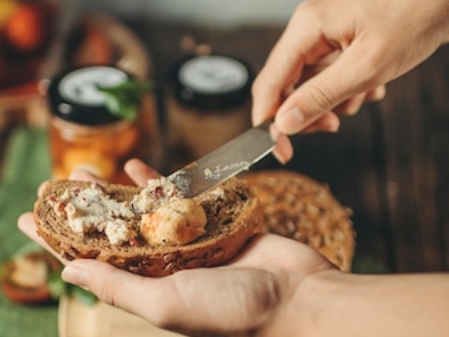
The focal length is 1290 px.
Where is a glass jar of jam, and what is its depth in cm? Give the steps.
Position in the image: (95, 124)
Edge pixels: (64, 71), (128, 181)
Size in pixels = sqrt((128 - 64)**2 + (181 - 71)**2) = 127 px
True size ~ 9.1 cm
Depth = focal length * true size / size in pixels = 1290 * 9.1 / 127 = 92.4 cm
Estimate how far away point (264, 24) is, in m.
1.209
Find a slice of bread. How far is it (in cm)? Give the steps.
Position in the image: (137, 253)
Edge pixels: (36, 227), (260, 229)
Size in pixels = sqrt((260 - 36)**2 + (229 - 227)**2) = 224 px
True size ~ 13.2 cm
Depth = focal length * true size / size in pixels = 1290 * 13.2 / 224 = 76.0 cm
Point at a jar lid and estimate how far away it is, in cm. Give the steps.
Position in the image: (84, 93)
Edge pixels: (49, 105), (129, 77)
Size in pixels = sqrt((129 - 49)**2 + (105 - 77)**2) = 85 px
True size ~ 6.0 cm
Depth = focal length * true size / size in pixels = 1290 * 6.0 / 85 = 91.1 cm
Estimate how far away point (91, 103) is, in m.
0.909
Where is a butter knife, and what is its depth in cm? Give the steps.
Position in the image: (224, 161)
Edge pixels: (177, 188), (271, 135)
Size in pixels = sqrt((271 - 177)**2 + (188 - 135)**2) = 108 px
True size ~ 6.6 cm
Depth = focal length * true size / size in pixels = 1290 * 6.6 / 108 = 78.8 cm
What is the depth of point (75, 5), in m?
1.218
